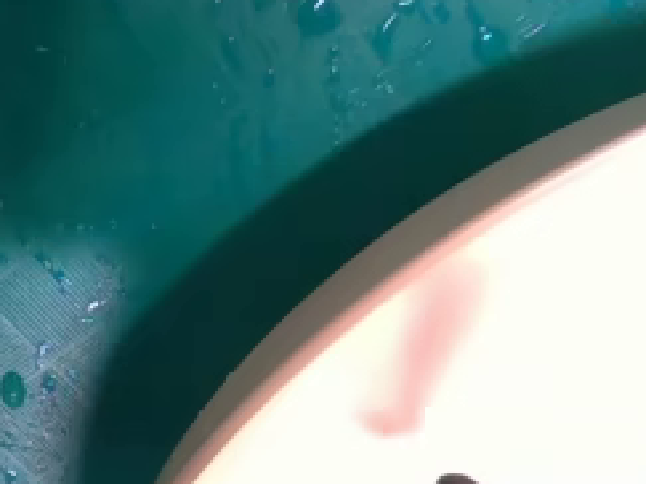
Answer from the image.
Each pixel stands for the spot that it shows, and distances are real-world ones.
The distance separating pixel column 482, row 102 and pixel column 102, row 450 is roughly 2.4 inches.
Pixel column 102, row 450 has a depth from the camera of 4.2 inches.
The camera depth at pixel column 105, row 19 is 3.3 inches.
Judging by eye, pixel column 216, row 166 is 3.7 inches from the camera.
